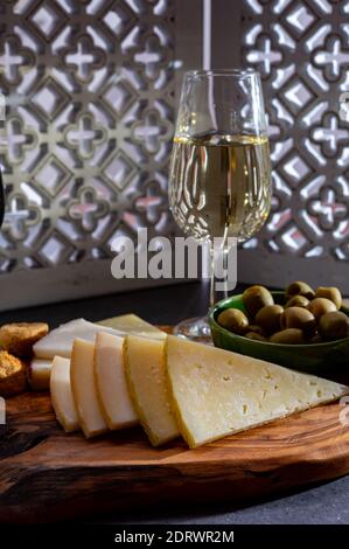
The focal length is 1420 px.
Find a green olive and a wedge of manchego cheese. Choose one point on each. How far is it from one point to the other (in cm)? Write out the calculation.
Green olive: at (299, 320), depth ≈ 81.1 cm
Wedge of manchego cheese: at (149, 388), depth ≈ 75.7 cm
Offset across the image ≈ 9.1 cm
Depth offset = 81.1 - 75.7 = 5.4 cm
Distance = sqrt(offset across the image^2 + depth offset^2) = sqrt(9.1^2 + 5.4^2) = 10.6 cm
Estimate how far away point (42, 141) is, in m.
1.02
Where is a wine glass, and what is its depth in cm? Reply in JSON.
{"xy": [218, 165], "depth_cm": 85.5}
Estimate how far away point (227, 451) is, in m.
0.73
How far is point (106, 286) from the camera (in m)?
1.07
